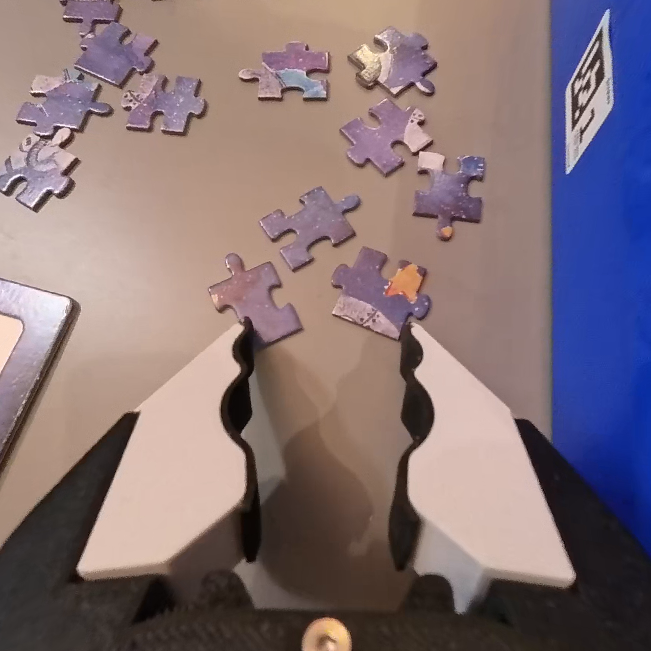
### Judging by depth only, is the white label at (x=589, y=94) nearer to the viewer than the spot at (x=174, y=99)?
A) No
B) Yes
B) Yes

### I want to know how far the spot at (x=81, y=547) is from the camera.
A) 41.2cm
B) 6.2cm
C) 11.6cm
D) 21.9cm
B) 6.2cm

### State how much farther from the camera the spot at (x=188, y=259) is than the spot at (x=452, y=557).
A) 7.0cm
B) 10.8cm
B) 10.8cm

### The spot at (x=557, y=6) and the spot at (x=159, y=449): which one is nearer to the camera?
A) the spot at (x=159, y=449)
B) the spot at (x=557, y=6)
A) the spot at (x=159, y=449)

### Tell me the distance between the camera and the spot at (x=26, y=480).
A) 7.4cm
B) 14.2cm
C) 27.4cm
B) 14.2cm

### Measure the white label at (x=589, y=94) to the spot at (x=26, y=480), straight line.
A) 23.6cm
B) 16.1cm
A) 23.6cm

